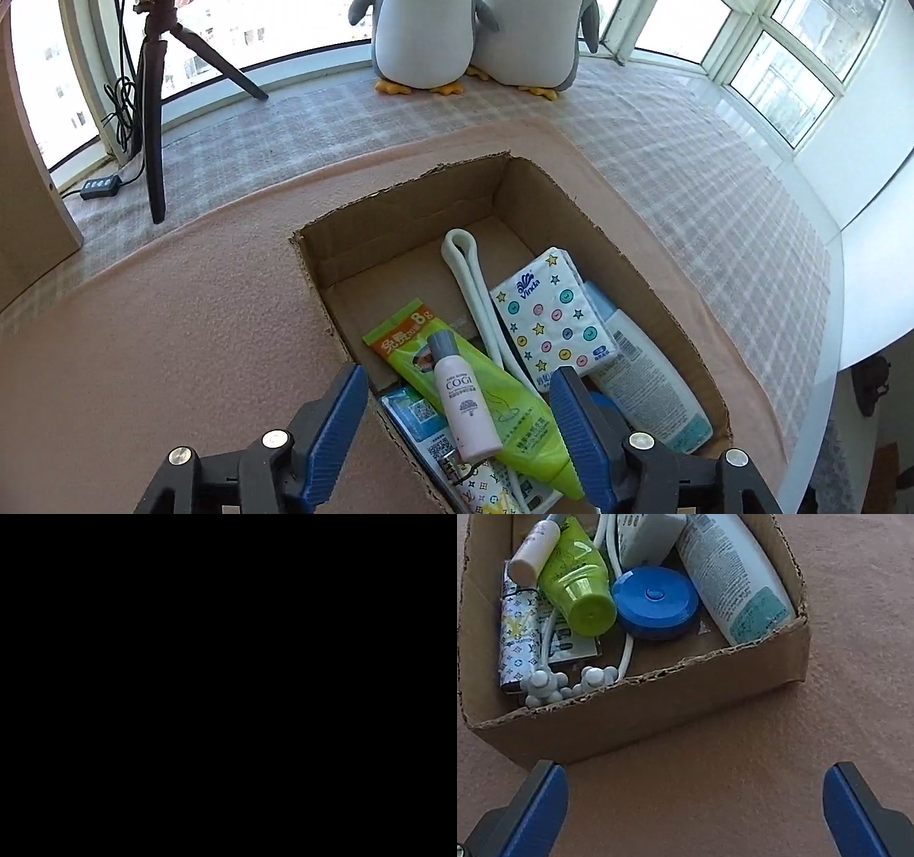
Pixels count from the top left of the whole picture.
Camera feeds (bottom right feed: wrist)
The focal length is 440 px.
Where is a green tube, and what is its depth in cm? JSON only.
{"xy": [577, 579], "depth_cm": 22.7}
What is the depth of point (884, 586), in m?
0.258
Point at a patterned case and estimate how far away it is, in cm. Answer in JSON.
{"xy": [520, 635], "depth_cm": 22.9}
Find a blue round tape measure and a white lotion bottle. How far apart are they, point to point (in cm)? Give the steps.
Blue round tape measure: pixel (656, 603), depth: about 23.8 cm
White lotion bottle: pixel (731, 564), depth: about 22.2 cm
Difference across the image: about 4.3 cm
Depth difference = 23.8 - 22.2 = 1.6 cm
Distance = sqrt(difference across the image^2 + depth difference^2) = sqrt(4.3^2 + 1.6^2) = 4.6 cm
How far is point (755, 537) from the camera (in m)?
0.236
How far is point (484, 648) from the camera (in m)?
0.220
